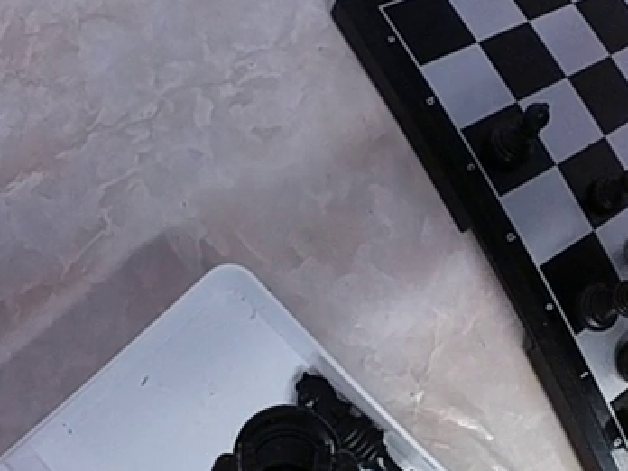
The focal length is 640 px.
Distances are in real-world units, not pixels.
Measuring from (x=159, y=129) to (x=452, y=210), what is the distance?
12.3cm

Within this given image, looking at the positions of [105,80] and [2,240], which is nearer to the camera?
[2,240]

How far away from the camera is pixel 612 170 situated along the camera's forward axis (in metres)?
0.257

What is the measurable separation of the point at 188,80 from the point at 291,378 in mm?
128

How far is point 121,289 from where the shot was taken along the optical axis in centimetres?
23.4

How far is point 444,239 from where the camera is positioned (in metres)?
0.256

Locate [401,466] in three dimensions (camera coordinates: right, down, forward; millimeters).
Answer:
(34, 88, 231)

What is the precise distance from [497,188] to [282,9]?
12.3 centimetres

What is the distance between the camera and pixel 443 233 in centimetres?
25.7

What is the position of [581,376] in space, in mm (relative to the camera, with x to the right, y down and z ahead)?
(105, 57, 233)

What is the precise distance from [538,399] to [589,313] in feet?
0.136

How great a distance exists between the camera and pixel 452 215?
0.257 metres

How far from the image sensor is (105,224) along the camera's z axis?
0.782ft

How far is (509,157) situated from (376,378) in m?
0.100

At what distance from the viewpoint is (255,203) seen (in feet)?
0.817

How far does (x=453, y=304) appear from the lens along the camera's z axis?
0.820 feet

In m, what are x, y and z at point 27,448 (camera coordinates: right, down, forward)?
(-0.104, 0.082, 0.212)

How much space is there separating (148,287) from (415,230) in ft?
0.352

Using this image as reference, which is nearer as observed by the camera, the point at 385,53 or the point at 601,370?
the point at 601,370

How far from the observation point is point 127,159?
0.807 feet

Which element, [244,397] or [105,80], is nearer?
[244,397]
